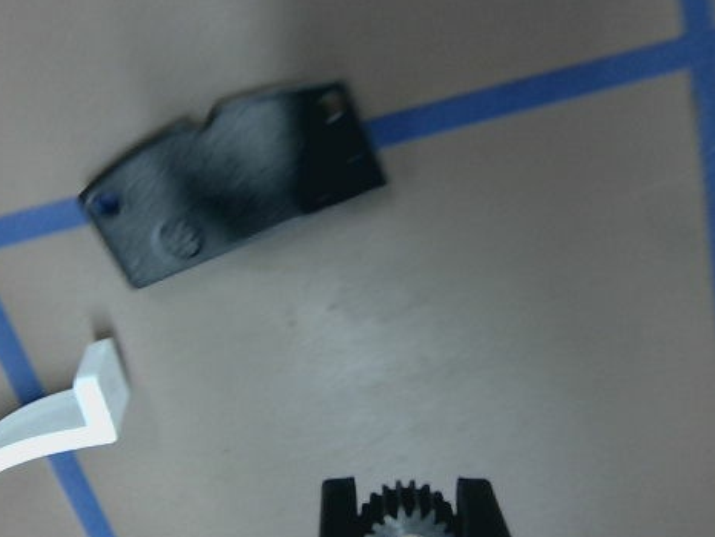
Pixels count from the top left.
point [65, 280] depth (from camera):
23 centimetres
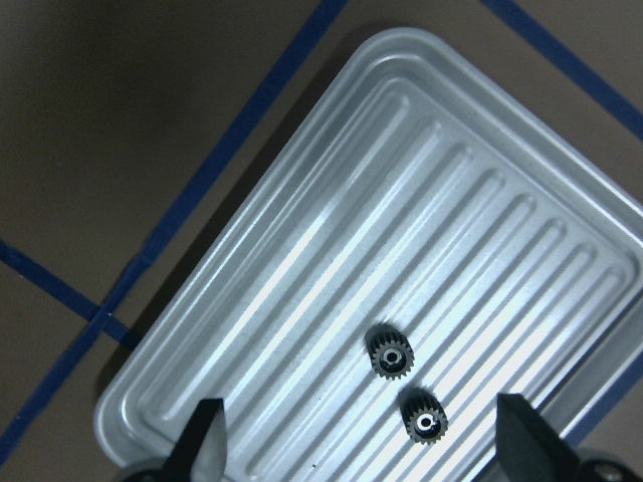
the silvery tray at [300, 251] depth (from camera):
23 centimetres
